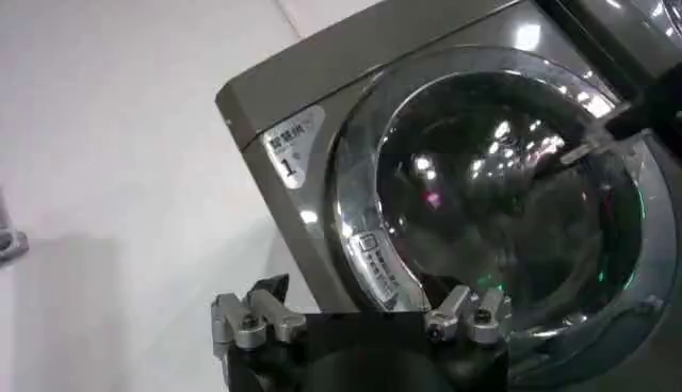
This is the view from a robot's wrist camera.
camera to the spot at pixel column 400, row 26 distance pls Answer: The distance from the camera to the spot at pixel column 400, row 26 comes out to 0.74 m.
Estimate the distance from the camera to the spot at pixel column 395, row 295. Answer: The estimated depth of the spot at pixel column 395, row 295 from the camera is 0.50 m.
How far is the spot at pixel column 64, row 268 from me, looking through this camera? Answer: In camera coordinates, the spot at pixel column 64, row 268 has a depth of 1.27 m.
How much further away from here is the spot at pixel column 130, row 54 than the spot at pixel column 216, row 207? Answer: The range offset of the spot at pixel column 130, row 54 beyond the spot at pixel column 216, row 207 is 0.20 m.
camera to the spot at pixel column 461, row 35 distance pls Answer: The distance between the lens and the spot at pixel column 461, row 35 is 0.74 m.
Camera-to-spot at pixel column 70, row 279 range? Answer: The range from the camera to the spot at pixel column 70, row 279 is 1.26 m.
